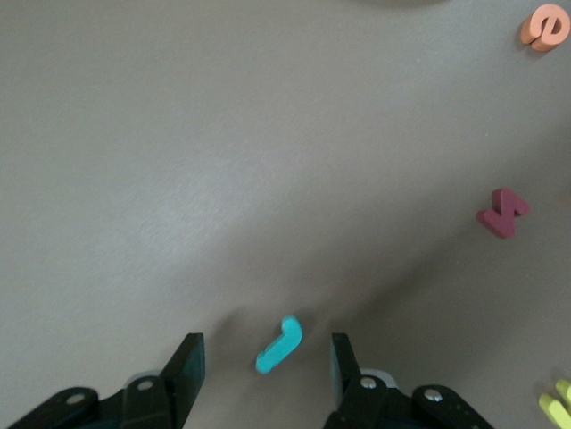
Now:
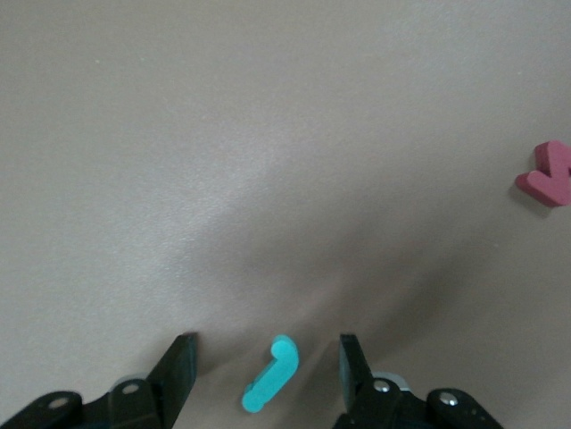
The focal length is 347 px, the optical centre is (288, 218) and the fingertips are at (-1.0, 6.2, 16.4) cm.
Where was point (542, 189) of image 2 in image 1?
[494, 224]
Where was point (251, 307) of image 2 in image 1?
[260, 293]
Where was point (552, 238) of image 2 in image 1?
[499, 261]
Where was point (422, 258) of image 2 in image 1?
[400, 268]
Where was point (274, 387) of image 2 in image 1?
[282, 354]
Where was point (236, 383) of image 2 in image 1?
[250, 350]
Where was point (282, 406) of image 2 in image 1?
[289, 367]
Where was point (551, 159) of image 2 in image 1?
[502, 202]
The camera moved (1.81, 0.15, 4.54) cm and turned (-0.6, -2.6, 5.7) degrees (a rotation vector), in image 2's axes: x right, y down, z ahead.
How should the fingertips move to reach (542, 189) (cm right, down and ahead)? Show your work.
Same point in image 1: (494, 224)
Lens distortion: small
Corrected for the turn = (494, 224) rotated by (0.6, 2.6, -5.7) degrees = (515, 199)
Disparity in x = 515 - 542 = -27 px
Pixels from centre = 515 - 288 = 227 px
Depth = (focal length * move right - pixels from centre * move ahead) / disparity = (347 * 1.81 - 227 * 4.54) / (-27) = (628.07 - 1030.58) / (-27) = -402.51 / (-27) = 14.9 cm
Right of the camera = (x - centre x) * depth / focal length = (542 - 288) * 14.9 / 347 = 10.9 cm
Down from the camera = (y - centre y) * depth / focal length = (189 - 218) * 14.9 / 347 = -1.2 cm
Offset = (right, down, depth) - fingertips = (10.9, -1.2, 14.9) - (-1.0, 6.2, 16.4) = (11.9, -7.4, -1.5) cm
Would the fingertips close on that exact spot? no
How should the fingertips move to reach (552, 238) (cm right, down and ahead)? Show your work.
Same point in image 1: (499, 261)
Lens distortion: small
Corrected for the turn = (499, 261) rotated by (0.6, 2.6, -5.7) degrees = (524, 236)
Disparity in x = 524 - 552 = -28 px
Pixels from centre = 524 - 288 = 236 px
Depth = (focal length * move right - pixels from centre * move ahead) / disparity = (347 * 1.81 - 236 * 4.54) / (-28) = (628.07 - 1071.44) / (-28) = -443.37 / (-28) = 15.8 cm
Right of the camera: about 12.2 cm
Down from the camera: about 0.9 cm
Offset = (right, down, depth) - fingertips = (12.2, 0.9, 15.8) - (-1.0, 6.2, 16.4) = (13.2, -5.3, -0.6) cm
Would the fingertips close on that exact spot? no
